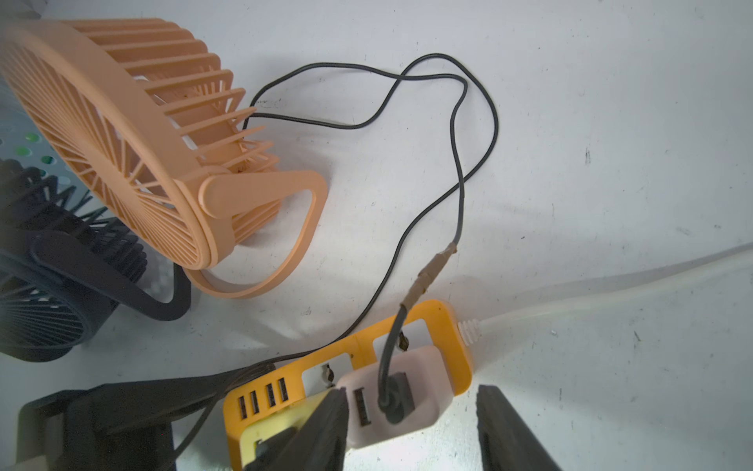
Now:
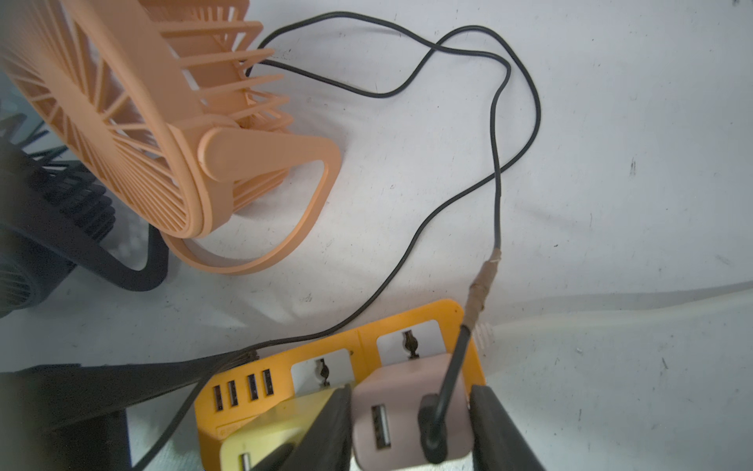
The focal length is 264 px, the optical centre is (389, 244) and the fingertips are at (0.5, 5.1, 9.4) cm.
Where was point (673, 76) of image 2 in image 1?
[617, 69]
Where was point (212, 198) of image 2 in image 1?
[214, 232]
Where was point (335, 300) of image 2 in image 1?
[331, 310]
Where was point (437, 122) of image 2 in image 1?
[408, 142]
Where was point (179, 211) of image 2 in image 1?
[191, 247]
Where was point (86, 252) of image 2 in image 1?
[124, 292]
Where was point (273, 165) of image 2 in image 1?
[264, 199]
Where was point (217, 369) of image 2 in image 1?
[239, 380]
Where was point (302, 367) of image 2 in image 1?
[311, 373]
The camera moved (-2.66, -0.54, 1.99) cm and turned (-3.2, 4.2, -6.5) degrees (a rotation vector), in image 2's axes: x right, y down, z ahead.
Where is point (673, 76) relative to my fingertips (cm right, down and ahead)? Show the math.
In image 1: (617, 69)
Lens distortion: small
Without the rotation = (617, 69) rotated by (3.2, -4.2, 6.5) degrees = (611, 84)
Parallax in x = 611 - 673 = -62 px
Pixels from centre = 611 - 389 = 222 px
Depth = (focal length × move right - pixels from centre × move ahead) / parallax = (264 × (-2.66) - 222 × 1.99) / (-62) = (-702.24 - 441.78) / (-62) = -1144.02 / (-62) = 18.5 cm
Right of the camera ≈ 19.9 cm
Down from the camera ≈ -11.1 cm
From the fingertips = (right, down, depth) - fingertips = (19.9, -11.1, 18.5) - (0.5, 5.1, 9.4) = (19.4, -16.2, 9.1) cm
Would closing now pinch that exact spot? no
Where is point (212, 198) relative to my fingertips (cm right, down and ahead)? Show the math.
In image 1: (214, 232)
Lens distortion: small
Without the rotation = (214, 232) rotated by (3.2, -4.2, 6.5) degrees = (187, 194)
Parallax in x = 187 - 212 = -25 px
Pixels from centre = 187 - 389 = -202 px
Depth = (focal length × move right - pixels from centre × move ahead) / parallax = (264 × (-2.66) - (-202) × 1.99) / (-25) = (-702.24 - (-401.98)) / (-25) = -300.26 / (-25) = 12.0 cm
Right of the camera = (x - centre x) × depth / focal length = (212 - 389) × 12.0 / 264 = -8.0 cm
Down from the camera = (y - centre y) × depth / focal length = (198 - 244) × 12.0 / 264 = -2.1 cm
From the fingertips = (right, down, depth) - fingertips = (-8.0, -2.1, 12.0) - (0.5, 5.1, 9.4) = (-8.5, -7.2, 2.6) cm
Would closing now pinch that exact spot? no
